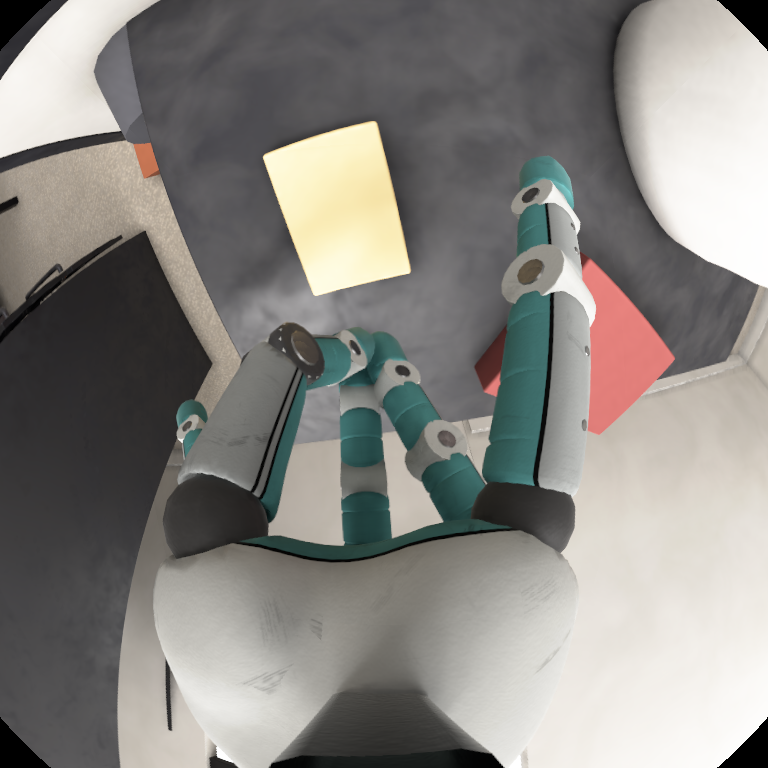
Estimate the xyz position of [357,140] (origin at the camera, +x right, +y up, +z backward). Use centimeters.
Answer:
(-1.3, 11.9, -11.7)

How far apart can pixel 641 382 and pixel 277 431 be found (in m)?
0.314

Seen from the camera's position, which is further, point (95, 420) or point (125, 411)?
point (125, 411)

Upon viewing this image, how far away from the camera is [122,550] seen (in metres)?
0.393

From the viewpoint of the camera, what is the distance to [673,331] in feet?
0.709

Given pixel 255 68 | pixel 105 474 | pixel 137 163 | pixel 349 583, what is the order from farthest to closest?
1. pixel 137 163
2. pixel 105 474
3. pixel 255 68
4. pixel 349 583

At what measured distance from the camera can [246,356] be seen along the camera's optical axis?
74 mm

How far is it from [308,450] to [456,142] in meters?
1.120

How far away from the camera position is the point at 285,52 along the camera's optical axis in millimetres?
84

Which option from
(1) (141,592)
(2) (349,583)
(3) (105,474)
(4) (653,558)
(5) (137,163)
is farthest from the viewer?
(1) (141,592)

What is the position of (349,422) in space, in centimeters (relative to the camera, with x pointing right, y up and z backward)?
(-1.4, -1.5, -12.2)

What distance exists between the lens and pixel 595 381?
0.215 metres

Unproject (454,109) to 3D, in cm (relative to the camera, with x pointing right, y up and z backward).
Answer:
(3.7, 14.5, -11.3)

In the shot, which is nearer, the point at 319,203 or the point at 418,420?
the point at 418,420

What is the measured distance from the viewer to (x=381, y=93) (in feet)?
0.350

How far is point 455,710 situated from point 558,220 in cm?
9.5

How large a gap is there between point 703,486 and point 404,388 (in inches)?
53.04

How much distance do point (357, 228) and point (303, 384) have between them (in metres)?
0.114

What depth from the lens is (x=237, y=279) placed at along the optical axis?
175mm

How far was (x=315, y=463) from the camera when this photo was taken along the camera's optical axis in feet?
3.536

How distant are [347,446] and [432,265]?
0.123 m

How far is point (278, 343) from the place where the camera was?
2.86 inches
